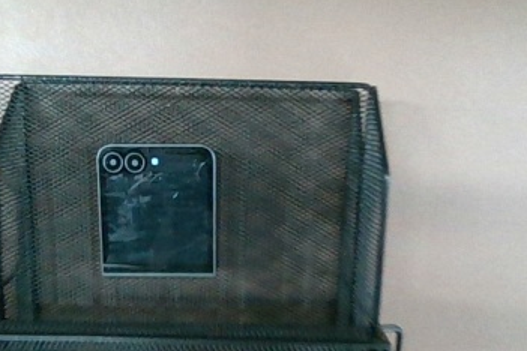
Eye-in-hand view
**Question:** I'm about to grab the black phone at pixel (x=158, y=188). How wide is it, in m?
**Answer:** I'd put it at 0.086 m.

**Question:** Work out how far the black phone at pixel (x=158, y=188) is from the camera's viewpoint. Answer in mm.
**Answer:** Close to 430 mm.

